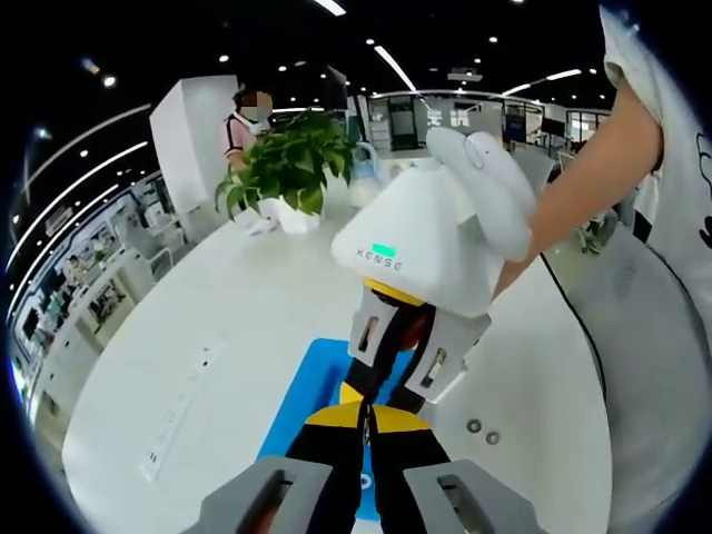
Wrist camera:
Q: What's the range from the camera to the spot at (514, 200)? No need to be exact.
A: 6 centimetres.
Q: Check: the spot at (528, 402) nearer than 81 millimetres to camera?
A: No.
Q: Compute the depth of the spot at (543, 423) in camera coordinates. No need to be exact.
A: 17 centimetres.
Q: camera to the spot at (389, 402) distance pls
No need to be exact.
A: 15 centimetres.
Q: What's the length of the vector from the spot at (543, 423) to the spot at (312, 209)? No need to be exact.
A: 60 centimetres.
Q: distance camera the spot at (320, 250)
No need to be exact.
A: 54 centimetres.
